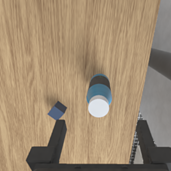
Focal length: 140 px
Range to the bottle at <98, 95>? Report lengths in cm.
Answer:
Around 20.5 centimetres.
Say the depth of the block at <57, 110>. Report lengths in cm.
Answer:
The depth is 31.0 centimetres.
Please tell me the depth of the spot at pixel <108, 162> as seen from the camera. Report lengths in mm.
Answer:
Close to 382 millimetres.
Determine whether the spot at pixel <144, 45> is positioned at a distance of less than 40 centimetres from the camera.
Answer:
yes
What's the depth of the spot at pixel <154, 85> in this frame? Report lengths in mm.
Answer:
The spot at pixel <154, 85> sits about 994 millimetres away.
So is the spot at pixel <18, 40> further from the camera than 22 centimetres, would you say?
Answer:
yes
